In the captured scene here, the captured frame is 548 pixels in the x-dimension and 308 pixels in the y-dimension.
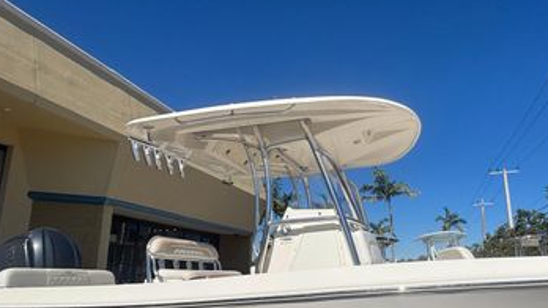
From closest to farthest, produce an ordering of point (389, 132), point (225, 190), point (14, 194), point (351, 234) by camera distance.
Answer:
point (351, 234) → point (389, 132) → point (14, 194) → point (225, 190)

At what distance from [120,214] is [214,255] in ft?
28.6

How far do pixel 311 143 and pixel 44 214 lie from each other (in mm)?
8740

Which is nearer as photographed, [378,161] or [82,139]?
[378,161]

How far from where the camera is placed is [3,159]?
9.79 metres

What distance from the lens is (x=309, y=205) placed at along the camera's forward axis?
13.7 feet

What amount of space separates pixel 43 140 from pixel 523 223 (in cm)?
2250

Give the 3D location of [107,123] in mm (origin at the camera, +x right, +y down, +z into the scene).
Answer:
(-3252, -573, 10046)

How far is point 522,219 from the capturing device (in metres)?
23.4

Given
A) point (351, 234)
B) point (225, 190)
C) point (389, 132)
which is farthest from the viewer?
point (225, 190)

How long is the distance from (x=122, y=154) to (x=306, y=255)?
8.09m

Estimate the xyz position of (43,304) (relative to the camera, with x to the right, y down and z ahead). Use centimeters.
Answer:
(-110, 74, 239)

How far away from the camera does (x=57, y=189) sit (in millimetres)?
10241

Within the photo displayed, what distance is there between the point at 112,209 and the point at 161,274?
8206 millimetres

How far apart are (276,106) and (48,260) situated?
1.73 meters

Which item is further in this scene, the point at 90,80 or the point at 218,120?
the point at 90,80

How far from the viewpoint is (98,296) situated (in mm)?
2299

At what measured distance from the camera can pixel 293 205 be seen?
4.08 metres

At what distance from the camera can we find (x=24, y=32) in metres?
8.96

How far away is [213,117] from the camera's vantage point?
3.21 m

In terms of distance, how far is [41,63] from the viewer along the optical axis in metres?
9.11

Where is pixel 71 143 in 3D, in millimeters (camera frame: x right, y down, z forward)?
(-3985, -157, 10159)
